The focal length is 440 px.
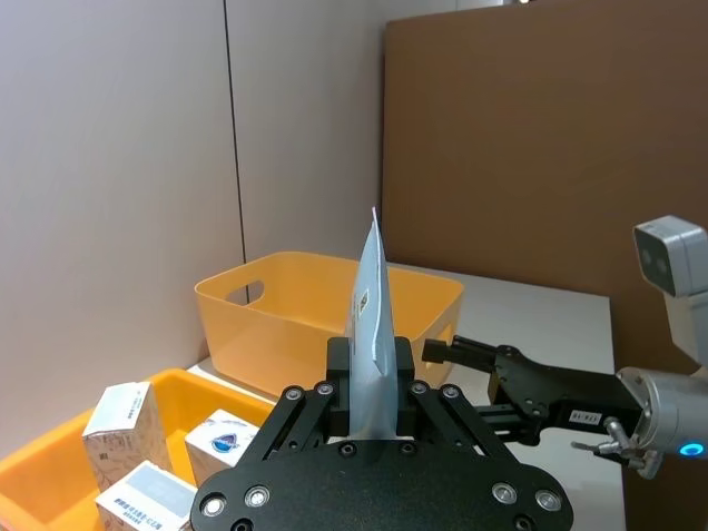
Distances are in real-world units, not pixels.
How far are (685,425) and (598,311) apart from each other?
51.5 centimetres

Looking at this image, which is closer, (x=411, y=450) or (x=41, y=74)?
(x=411, y=450)

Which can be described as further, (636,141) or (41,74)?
(636,141)

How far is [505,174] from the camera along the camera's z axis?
86.3 centimetres

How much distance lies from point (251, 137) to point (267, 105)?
0.199ft

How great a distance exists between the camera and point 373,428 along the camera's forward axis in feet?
0.512

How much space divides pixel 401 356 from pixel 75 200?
389mm

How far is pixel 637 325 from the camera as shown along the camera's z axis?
2.669ft

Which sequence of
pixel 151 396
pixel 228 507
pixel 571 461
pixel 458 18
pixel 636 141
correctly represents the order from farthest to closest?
pixel 458 18, pixel 636 141, pixel 571 461, pixel 151 396, pixel 228 507

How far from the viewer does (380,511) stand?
4.57 inches

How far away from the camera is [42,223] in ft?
1.287

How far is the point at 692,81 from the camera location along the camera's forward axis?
0.684 meters

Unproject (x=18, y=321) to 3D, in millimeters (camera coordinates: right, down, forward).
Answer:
(-301, 50, 388)

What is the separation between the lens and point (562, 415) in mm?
302

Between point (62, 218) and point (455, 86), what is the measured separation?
73.0cm

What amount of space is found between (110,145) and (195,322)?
0.804ft

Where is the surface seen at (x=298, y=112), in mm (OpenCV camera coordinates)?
(-89, -247, 711)

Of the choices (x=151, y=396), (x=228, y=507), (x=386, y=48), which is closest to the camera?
(x=228, y=507)

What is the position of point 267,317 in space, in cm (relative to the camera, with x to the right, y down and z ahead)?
(-9.2, 5.6, 46.6)

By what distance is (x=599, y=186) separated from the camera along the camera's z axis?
0.787m

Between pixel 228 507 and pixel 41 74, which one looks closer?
pixel 228 507

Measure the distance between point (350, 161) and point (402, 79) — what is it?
0.212 metres

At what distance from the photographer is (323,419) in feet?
0.510
